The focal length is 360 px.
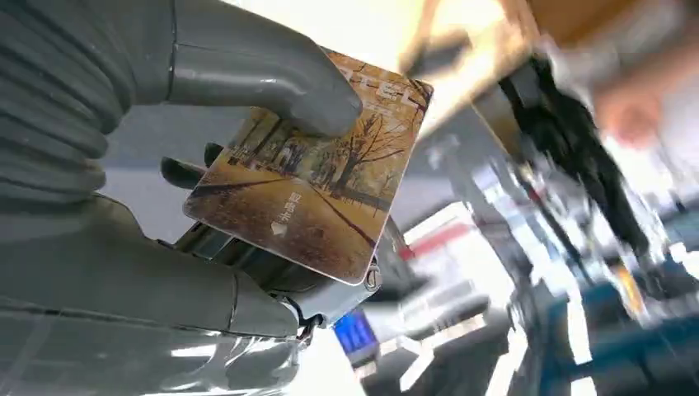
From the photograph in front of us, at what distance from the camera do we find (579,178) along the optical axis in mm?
1688

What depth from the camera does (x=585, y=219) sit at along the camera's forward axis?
156.6 centimetres

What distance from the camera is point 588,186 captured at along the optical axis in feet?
5.45

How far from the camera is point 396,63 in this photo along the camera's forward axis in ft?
1.31

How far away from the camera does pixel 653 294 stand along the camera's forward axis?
5.312 ft

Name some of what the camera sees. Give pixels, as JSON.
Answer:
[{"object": "card", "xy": [311, 172]}]
